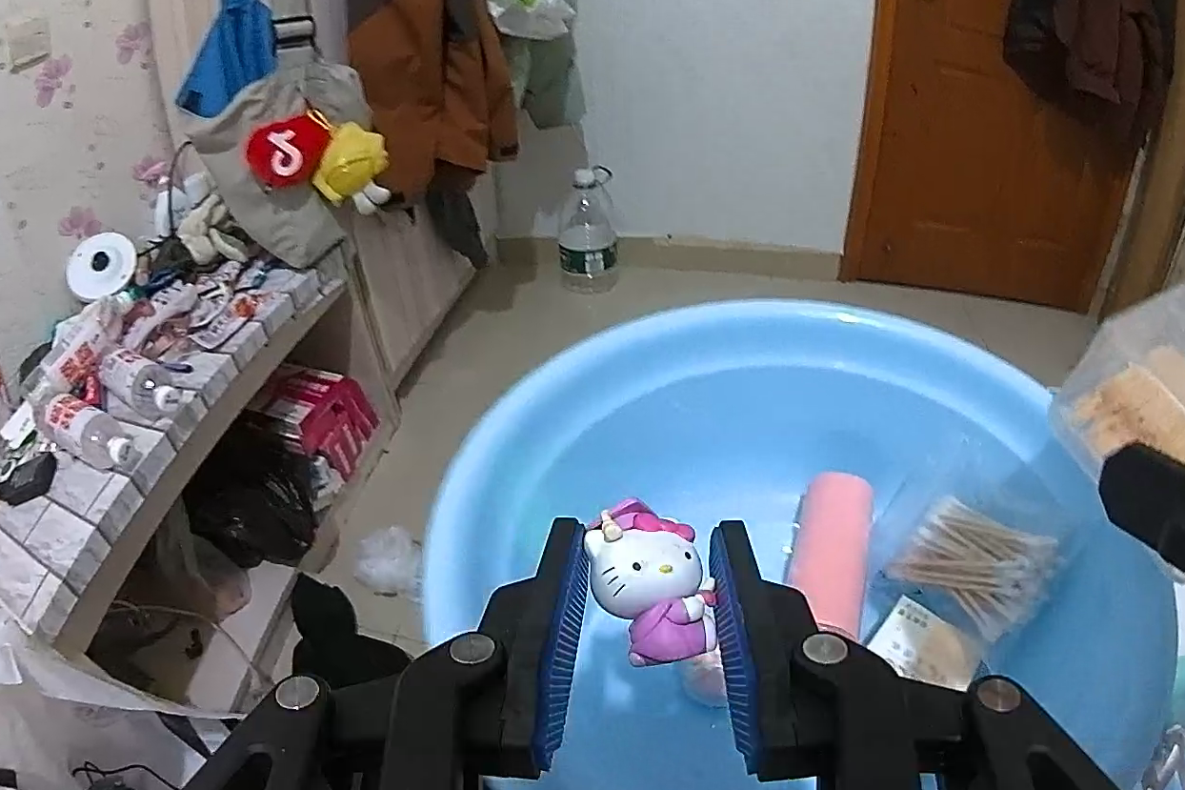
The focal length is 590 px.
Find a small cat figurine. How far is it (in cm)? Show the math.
Location: (648, 568)
Endpoints: (596, 601), (701, 563)
Size in pixels = sqrt((701 - 596)**2 + (601 - 563)**2) = 112 px
Actual size ~ 2.3 cm
Distance from the camera = focal length * actual size / size in pixels = 590 * 2.3 / 112 = 12.1 cm
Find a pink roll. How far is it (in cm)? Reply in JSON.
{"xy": [828, 568], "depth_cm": 23.1}
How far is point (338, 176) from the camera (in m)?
0.711
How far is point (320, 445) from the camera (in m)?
0.890
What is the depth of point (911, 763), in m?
0.050
